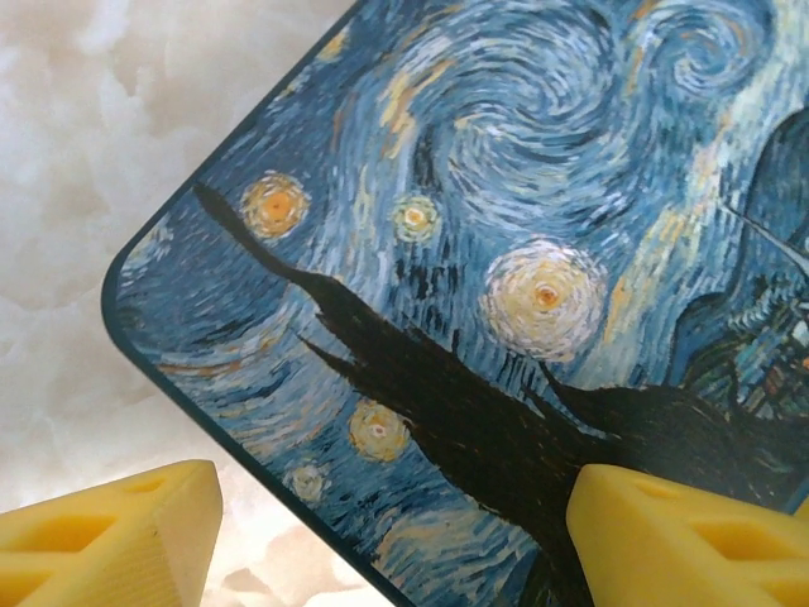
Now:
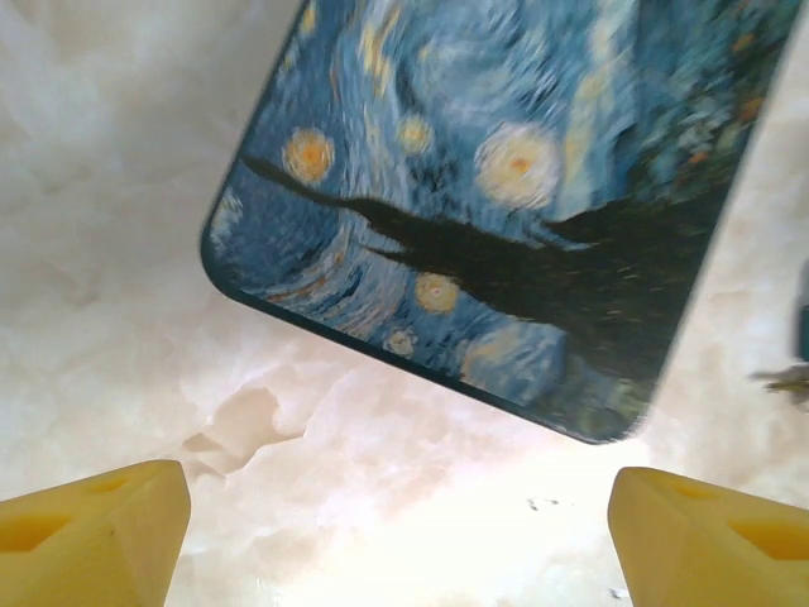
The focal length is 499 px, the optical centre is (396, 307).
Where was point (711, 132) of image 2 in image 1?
out of view
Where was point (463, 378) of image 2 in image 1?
moved
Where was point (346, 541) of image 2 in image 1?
out of view
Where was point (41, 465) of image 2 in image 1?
hidden
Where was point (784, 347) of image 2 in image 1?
out of view
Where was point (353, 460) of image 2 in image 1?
out of view
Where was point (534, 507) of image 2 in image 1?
out of view
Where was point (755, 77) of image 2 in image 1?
out of view
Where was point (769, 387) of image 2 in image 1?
out of view
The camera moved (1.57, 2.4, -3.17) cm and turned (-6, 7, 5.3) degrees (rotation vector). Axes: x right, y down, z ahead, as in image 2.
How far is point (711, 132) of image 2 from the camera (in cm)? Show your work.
Same point in image 1: out of view, so can't triangulate
Depth ≈ 13.7 cm
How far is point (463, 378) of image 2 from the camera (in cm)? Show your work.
Same point in image 1: it moved, so can't triangulate
Depth ≈ 13.0 cm
